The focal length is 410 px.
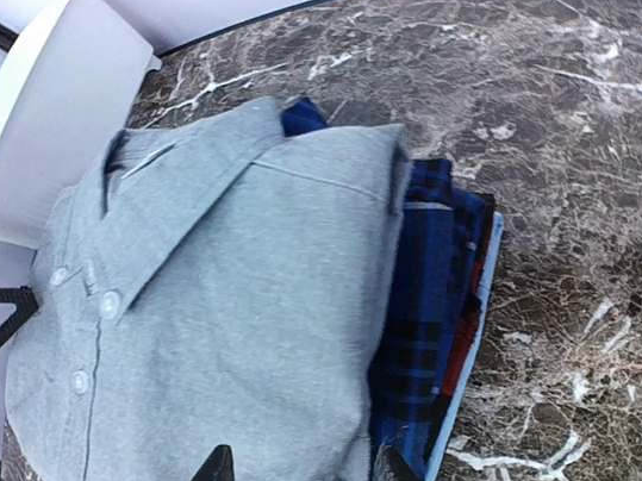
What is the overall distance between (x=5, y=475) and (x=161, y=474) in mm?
625

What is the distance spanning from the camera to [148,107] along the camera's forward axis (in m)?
0.473

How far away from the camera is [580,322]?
19.1cm

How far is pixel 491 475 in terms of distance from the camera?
18.8 cm

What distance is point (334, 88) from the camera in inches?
12.83

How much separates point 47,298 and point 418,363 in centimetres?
23.7

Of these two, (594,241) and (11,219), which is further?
(11,219)

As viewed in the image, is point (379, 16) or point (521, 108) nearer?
point (521, 108)

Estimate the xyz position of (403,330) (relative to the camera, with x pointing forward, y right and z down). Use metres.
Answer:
(0.145, 0.030, 0.033)

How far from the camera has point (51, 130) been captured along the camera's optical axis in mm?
355

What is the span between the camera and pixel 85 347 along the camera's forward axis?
0.558ft

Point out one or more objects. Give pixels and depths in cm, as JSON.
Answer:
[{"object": "grey shirt", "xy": [231, 304], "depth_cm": 14.8}, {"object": "basket", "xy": [41, 125], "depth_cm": 34.2}, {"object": "plaid", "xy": [432, 292], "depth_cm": 14.3}]

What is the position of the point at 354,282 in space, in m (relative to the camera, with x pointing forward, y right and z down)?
(0.128, 0.011, 0.013)

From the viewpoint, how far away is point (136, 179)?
176 mm

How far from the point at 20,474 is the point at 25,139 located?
48.7 centimetres

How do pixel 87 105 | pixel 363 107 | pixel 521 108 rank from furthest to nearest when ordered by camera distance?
pixel 87 105
pixel 363 107
pixel 521 108

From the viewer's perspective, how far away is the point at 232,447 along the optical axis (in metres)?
0.131

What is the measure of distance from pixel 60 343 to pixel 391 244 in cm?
19.8
